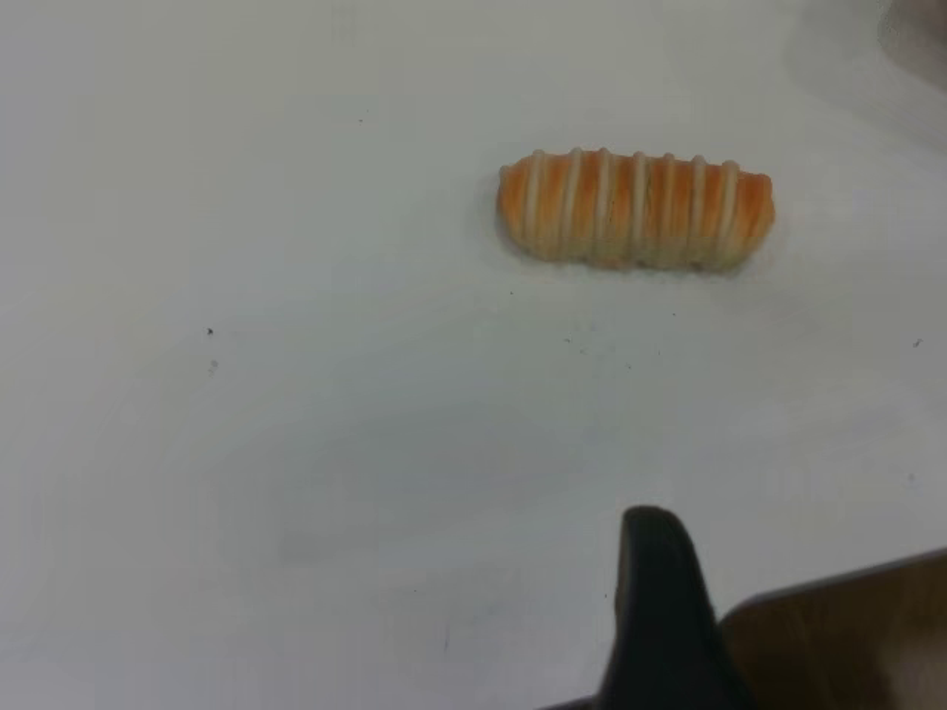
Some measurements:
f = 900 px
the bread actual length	5 inches
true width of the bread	2 inches
